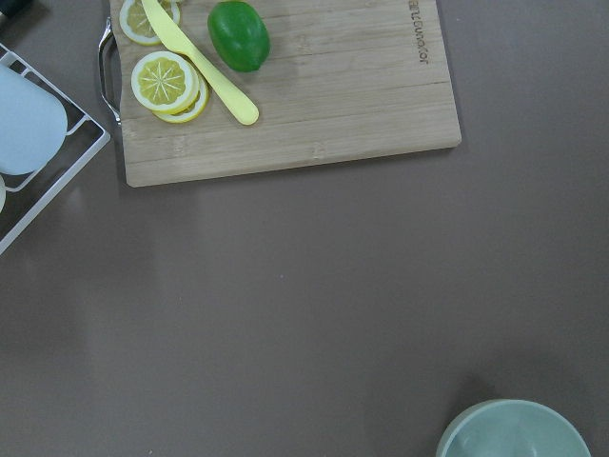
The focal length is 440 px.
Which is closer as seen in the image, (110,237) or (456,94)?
(110,237)

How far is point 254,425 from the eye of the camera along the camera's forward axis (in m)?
0.41

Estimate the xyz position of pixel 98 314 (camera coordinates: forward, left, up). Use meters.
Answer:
(0.421, 0.196, -0.079)

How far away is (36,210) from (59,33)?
0.18 metres

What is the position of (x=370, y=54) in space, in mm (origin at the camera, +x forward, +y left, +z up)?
(446, -66, 178)

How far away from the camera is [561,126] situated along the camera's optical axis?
1.499 ft

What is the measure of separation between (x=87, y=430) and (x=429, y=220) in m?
0.38

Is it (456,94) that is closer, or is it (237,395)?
(237,395)

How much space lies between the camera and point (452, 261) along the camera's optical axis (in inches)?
17.21

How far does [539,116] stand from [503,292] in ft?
0.61

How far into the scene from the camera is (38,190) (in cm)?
42.9

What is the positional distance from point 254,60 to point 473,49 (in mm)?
232

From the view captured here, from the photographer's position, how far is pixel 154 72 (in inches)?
16.48

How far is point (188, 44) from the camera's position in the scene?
1.410 ft

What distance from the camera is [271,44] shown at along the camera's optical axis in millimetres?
444

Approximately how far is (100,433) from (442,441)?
1.019 ft

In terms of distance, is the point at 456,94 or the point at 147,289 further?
the point at 456,94

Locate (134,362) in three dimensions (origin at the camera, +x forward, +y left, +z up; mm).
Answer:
(417, 160, -123)

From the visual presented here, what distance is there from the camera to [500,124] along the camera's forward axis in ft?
1.49

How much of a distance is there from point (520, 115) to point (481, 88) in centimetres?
4.9

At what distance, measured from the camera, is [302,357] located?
16.61 inches
